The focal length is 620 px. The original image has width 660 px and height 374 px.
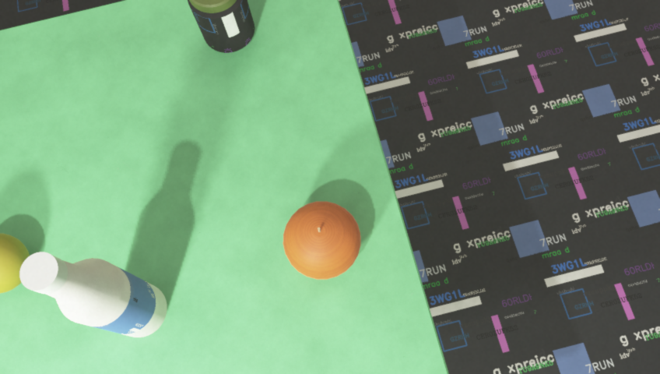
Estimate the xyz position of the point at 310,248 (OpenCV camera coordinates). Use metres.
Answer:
(-0.019, 0.062, 0.637)

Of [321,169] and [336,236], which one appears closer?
[336,236]

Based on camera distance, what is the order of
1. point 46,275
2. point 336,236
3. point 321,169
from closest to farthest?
point 46,275 < point 336,236 < point 321,169

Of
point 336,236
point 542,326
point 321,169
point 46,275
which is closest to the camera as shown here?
point 46,275

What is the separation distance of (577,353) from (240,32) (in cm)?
99.4

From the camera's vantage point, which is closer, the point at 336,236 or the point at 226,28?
the point at 336,236

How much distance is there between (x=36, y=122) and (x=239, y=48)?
0.27 m

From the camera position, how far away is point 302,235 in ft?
2.10

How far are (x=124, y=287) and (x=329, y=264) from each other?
0.659 feet

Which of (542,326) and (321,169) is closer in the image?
(321,169)

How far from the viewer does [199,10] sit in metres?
0.72

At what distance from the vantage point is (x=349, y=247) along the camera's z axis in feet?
2.12

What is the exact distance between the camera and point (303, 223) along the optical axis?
0.65 meters

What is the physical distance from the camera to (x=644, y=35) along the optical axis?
1542 millimetres

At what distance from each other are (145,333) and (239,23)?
0.37 meters

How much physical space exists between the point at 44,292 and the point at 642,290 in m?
1.25

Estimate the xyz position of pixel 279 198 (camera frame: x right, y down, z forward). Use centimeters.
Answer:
(-5.9, 1.3, 73.4)

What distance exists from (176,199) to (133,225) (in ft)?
0.19

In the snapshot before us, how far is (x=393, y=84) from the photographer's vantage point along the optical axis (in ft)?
5.04

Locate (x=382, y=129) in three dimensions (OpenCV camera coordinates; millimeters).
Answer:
(126, -137, 1500)

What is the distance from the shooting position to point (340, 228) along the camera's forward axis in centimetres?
64.3

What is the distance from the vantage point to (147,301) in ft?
2.09

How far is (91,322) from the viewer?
1.835 ft
